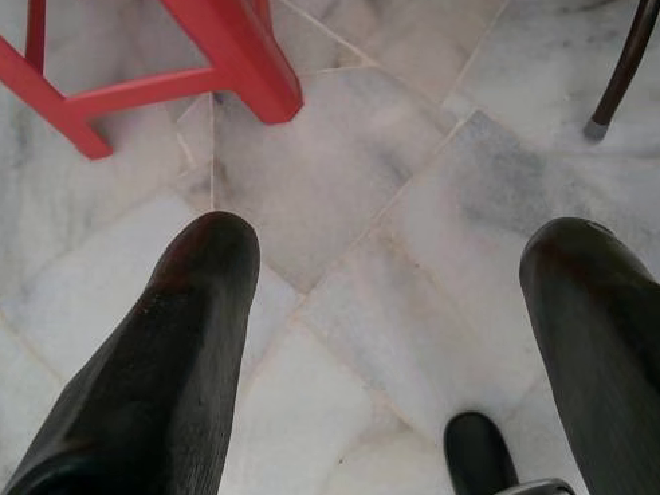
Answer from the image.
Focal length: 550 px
<question>Could you estimate how far the point at 499,278 is from the camera? (in mm) Roughly is fine. Format: JSON</question>
<answer>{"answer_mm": 652}</answer>
<question>Determine the distance from the point at 649,189 to the point at 499,278. (in mm) Roughly is fine. Format: JSON</question>
<answer>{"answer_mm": 213}</answer>
<question>Using depth, how far is the point at 252,409 from the point at 413,429? (in mm) Roughly is fine. Format: JSON</question>
<answer>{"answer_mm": 196}</answer>
<question>Give the depth of the point at 413,429 relative to the camera. (in mm) Roughly is fine. Format: JSON</question>
<answer>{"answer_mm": 632}</answer>
<question>From where this photo was taken, how far away is the point at 649,189? (in mm) Roughly is fine. Format: JSON</question>
<answer>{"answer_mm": 642}</answer>
